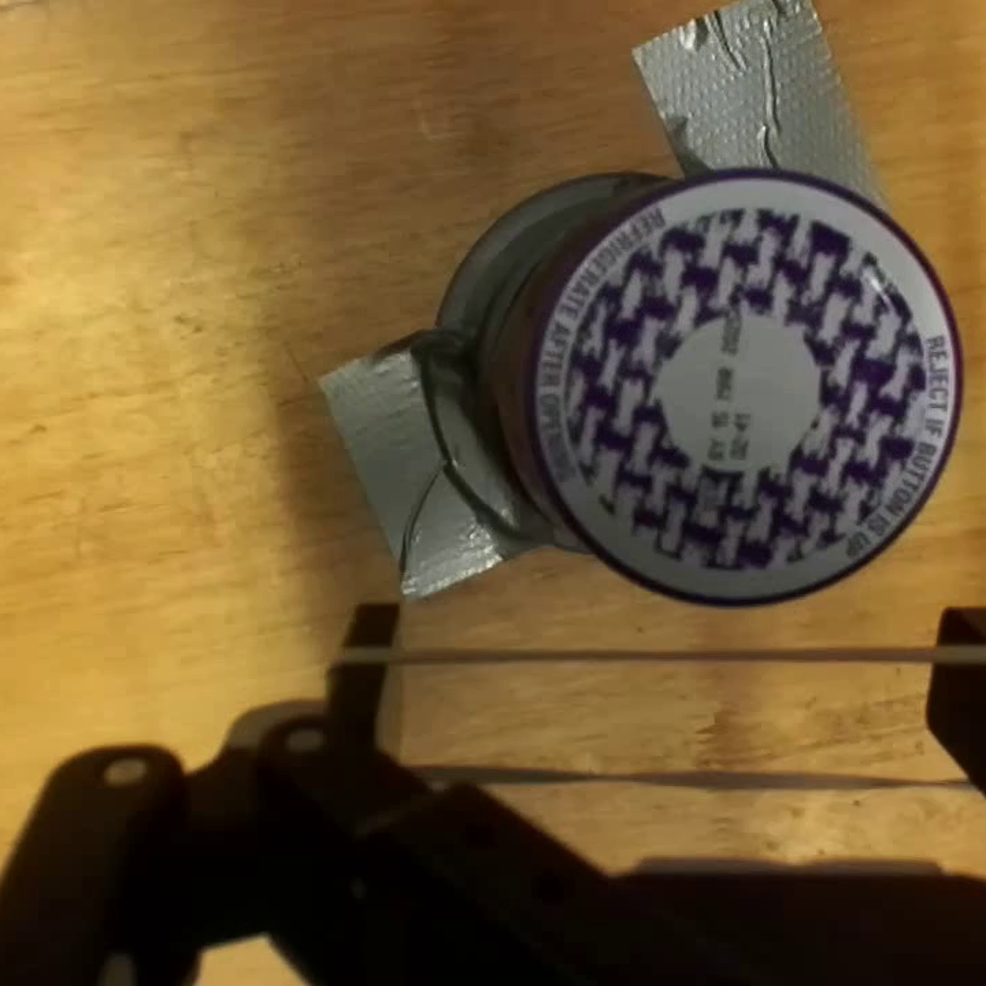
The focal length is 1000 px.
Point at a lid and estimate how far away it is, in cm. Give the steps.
Pixel: (747, 385)
Edge pixels: (588, 546), (902, 232)
Size in the image = √((902 − 588)² + (546 − 232)²) = 444 px
Actual size ≈ 6.4 cm
Depth = focal length × actual size ÷ size in the image = 1000 × 6.4 ÷ 444 = 14.4 cm
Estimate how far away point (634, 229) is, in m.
0.14
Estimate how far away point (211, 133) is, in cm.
27.4
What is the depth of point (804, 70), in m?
0.27
